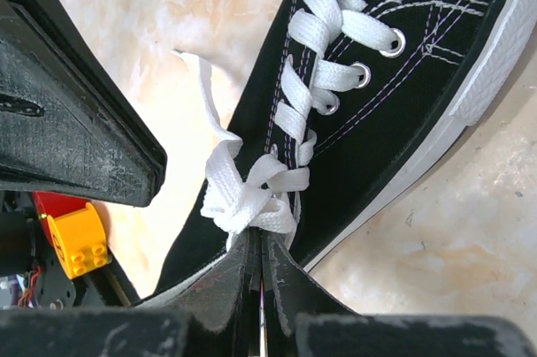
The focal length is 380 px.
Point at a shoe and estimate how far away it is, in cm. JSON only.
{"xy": [394, 44], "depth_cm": 12.9}
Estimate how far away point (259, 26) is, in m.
0.21
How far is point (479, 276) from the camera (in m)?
0.14
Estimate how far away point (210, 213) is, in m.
0.13
